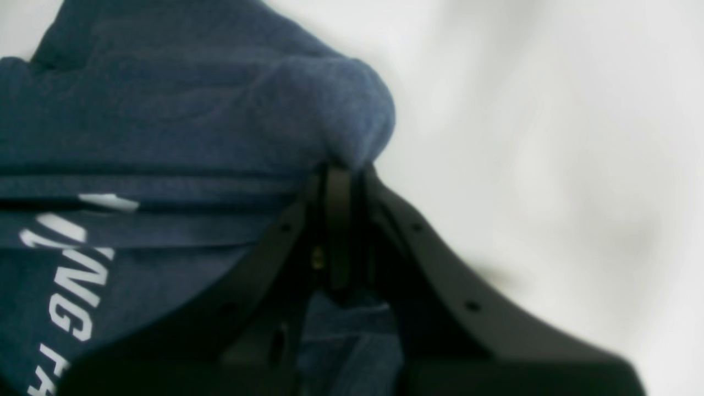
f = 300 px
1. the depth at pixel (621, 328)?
138mm from the camera.
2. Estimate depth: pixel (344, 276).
About 99mm from the camera.
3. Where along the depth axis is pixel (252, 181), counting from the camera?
I'd say 136mm.
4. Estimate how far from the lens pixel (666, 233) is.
Pixel (666, 233) sits about 137mm away.
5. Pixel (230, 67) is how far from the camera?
About 141mm from the camera.
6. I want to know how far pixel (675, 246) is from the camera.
About 136mm from the camera.
